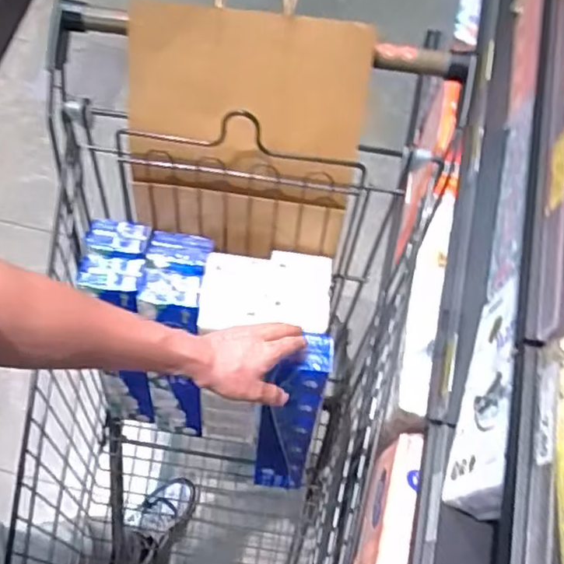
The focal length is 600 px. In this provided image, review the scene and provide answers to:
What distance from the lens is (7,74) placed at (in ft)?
5.70

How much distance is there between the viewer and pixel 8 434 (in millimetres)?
1321

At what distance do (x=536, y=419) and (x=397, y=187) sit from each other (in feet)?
0.96

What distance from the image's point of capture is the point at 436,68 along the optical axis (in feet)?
2.28

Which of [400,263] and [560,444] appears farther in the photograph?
[400,263]

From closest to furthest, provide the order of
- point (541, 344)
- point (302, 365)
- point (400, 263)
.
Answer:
point (541, 344), point (302, 365), point (400, 263)

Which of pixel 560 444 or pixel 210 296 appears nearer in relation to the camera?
pixel 560 444

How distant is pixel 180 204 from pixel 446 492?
1.740 ft

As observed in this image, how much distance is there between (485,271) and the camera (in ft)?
3.35

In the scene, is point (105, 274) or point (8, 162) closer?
point (105, 274)

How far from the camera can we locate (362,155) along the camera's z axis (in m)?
0.71

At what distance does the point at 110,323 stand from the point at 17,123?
1.48 meters

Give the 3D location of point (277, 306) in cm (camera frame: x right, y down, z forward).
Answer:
(-0.7, 3.0, 71.8)

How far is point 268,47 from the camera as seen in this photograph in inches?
25.29

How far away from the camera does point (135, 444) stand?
3.038ft

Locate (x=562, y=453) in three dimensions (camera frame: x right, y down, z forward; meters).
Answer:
(0.240, 0.149, 0.522)

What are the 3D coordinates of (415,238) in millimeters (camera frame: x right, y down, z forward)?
(160, -50, 751)

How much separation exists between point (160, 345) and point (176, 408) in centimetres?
39.5

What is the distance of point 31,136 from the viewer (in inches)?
68.43

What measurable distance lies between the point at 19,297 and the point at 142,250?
33.4 centimetres

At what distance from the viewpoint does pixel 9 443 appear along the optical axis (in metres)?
1.31

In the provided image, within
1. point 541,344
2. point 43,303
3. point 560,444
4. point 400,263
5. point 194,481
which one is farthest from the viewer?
point 194,481

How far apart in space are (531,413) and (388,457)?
0.49 m
